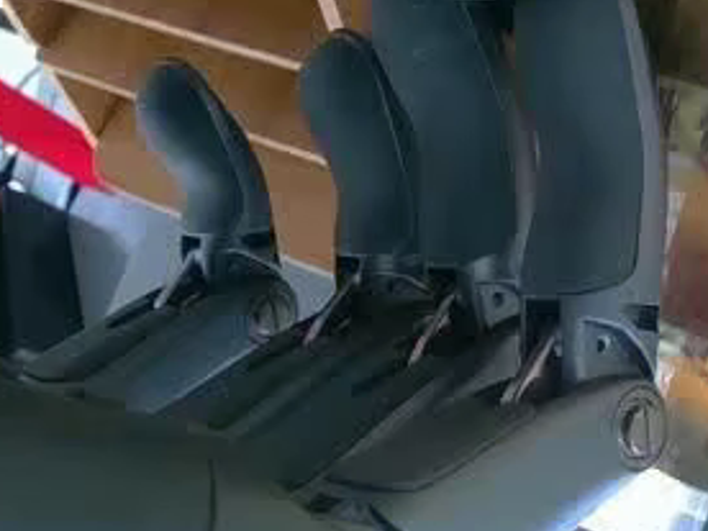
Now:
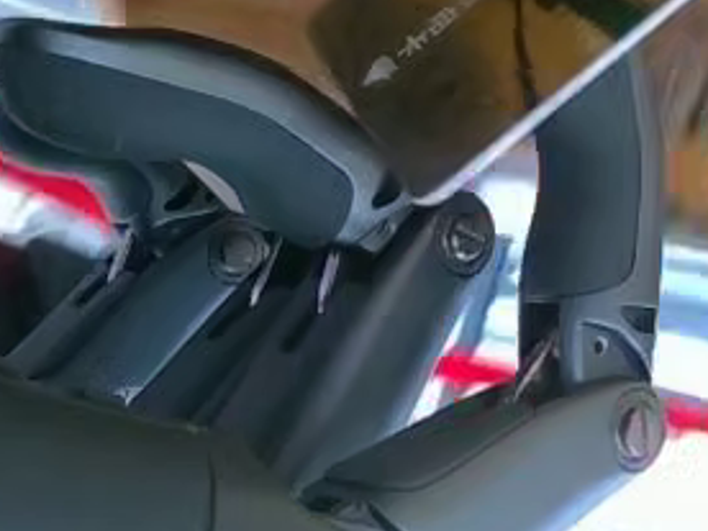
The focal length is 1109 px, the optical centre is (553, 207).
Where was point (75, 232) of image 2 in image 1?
[44, 175]
